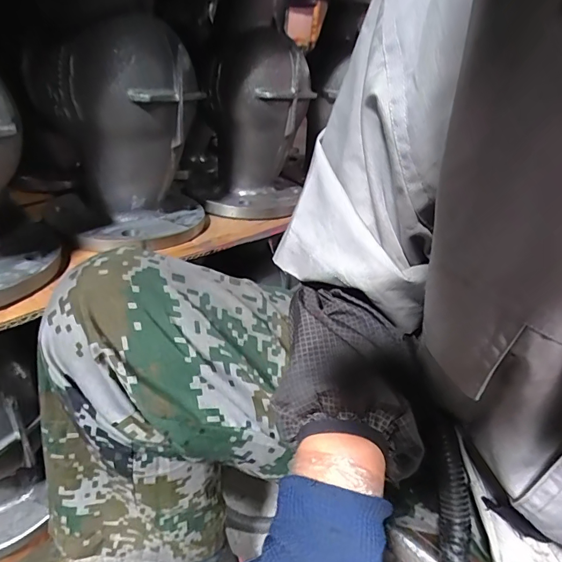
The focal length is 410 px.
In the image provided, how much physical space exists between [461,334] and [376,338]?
0.272 ft

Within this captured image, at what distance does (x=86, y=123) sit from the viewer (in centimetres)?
35.8

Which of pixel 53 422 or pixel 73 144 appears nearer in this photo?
pixel 53 422

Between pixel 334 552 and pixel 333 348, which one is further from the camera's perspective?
pixel 333 348

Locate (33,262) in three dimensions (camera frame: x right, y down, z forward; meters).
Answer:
(-0.212, -0.016, 0.353)

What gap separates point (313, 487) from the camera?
22.2 centimetres

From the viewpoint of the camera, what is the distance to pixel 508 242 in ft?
0.546

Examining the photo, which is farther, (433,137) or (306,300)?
(306,300)

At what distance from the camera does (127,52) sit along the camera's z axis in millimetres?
335

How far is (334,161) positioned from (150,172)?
0.226 m

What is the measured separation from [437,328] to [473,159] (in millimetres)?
82

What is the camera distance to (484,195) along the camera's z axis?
0.555 ft

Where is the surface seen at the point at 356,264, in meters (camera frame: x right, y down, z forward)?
(0.047, -0.010, 0.253)

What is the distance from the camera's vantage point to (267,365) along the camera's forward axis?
0.311 metres

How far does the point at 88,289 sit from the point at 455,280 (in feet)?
0.750

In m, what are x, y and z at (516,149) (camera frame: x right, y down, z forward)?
(0.092, -0.051, 0.159)

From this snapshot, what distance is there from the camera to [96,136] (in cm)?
36.5

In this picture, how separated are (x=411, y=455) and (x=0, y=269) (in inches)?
13.45

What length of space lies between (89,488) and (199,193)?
0.356 metres

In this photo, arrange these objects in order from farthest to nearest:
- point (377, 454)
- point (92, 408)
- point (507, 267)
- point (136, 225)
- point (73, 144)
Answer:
point (73, 144), point (136, 225), point (92, 408), point (377, 454), point (507, 267)

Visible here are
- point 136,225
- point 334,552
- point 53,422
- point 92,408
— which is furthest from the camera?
point 136,225

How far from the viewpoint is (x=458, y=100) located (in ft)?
0.552

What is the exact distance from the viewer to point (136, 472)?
322mm
